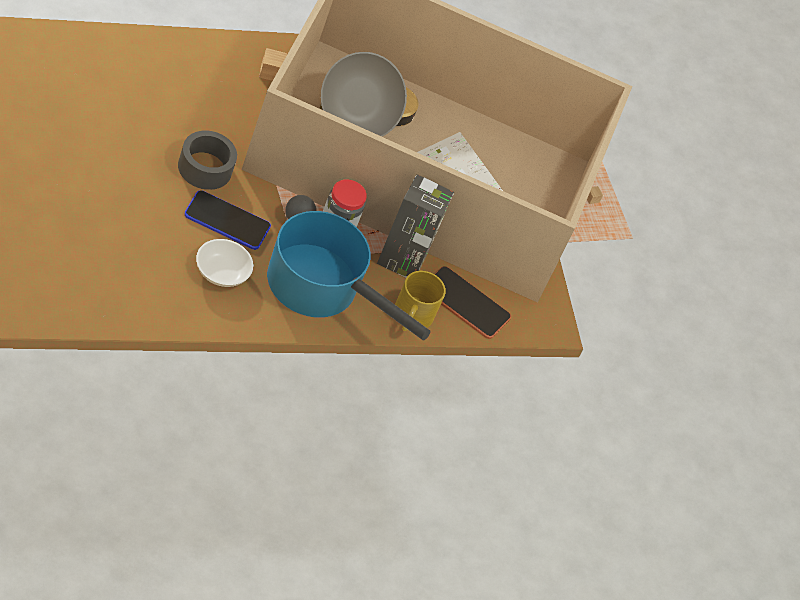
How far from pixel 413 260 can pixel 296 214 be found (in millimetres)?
228

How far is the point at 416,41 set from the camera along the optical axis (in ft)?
15.343

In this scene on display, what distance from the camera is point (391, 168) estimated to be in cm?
437.8

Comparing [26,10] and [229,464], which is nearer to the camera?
[229,464]

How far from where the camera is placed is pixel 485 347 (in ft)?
14.461

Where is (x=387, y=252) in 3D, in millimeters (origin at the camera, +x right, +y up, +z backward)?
(-23, 86, -4425)

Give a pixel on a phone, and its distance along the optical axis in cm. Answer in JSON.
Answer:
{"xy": [472, 304], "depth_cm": 444.8}

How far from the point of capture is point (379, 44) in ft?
15.464

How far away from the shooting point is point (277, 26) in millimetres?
6053

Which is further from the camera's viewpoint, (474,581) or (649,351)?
(649,351)

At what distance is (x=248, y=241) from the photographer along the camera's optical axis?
4.400 meters

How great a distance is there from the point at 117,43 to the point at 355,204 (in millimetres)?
605

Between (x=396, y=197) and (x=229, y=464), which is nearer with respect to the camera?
(x=396, y=197)

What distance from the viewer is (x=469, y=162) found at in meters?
4.586

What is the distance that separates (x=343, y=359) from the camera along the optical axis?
17.964 ft

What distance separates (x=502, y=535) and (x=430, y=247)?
102.3 centimetres

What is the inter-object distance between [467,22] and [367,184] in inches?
15.88

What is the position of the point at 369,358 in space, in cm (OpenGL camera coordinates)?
(-6.9, -13.2, -549.6)

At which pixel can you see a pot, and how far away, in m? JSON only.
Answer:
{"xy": [326, 269], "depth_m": 4.412}
